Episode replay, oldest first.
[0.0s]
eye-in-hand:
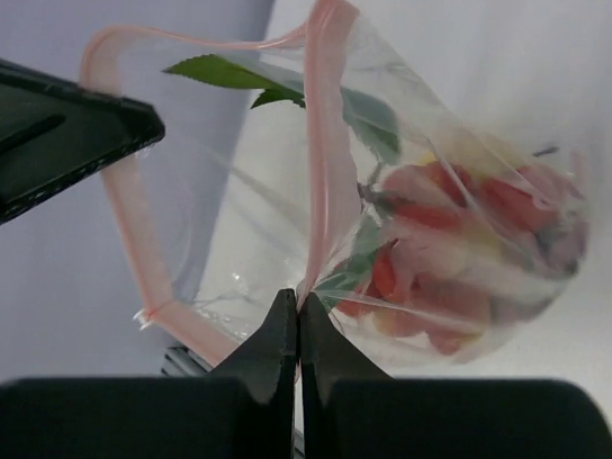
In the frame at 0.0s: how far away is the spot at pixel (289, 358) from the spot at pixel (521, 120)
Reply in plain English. About 43.0 cm.
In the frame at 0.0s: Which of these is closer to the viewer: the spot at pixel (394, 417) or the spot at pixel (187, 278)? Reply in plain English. The nearer one is the spot at pixel (394, 417).
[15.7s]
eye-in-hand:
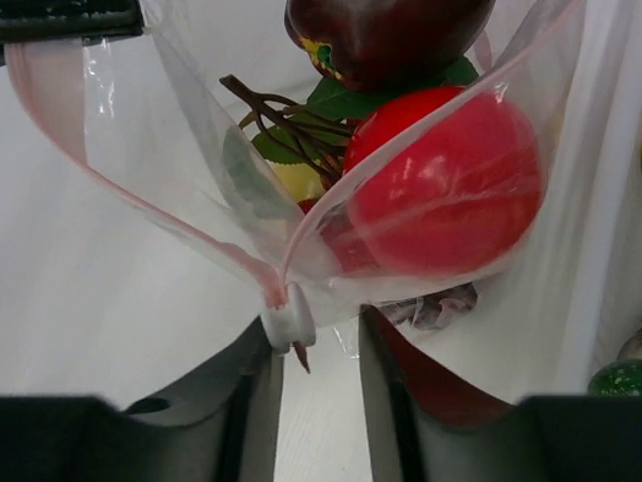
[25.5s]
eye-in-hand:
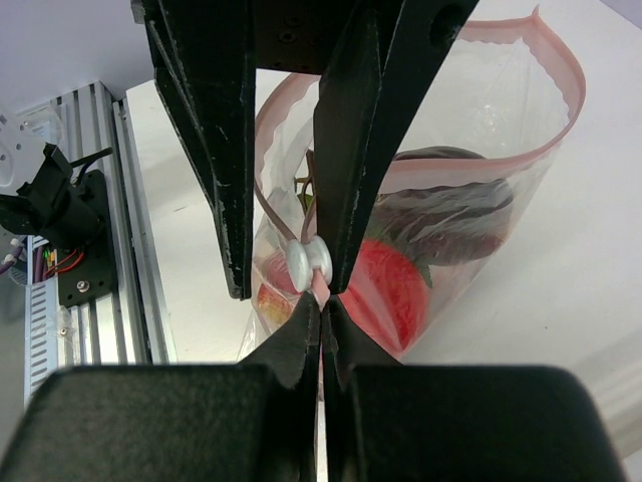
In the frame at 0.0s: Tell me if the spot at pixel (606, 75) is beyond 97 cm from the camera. No
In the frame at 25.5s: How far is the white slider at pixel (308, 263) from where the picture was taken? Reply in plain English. That's 12.0 cm.
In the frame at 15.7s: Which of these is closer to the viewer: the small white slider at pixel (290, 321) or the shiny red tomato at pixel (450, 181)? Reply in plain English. It's the small white slider.
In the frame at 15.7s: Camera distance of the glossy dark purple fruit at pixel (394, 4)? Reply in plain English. Its depth is about 15.6 cm.
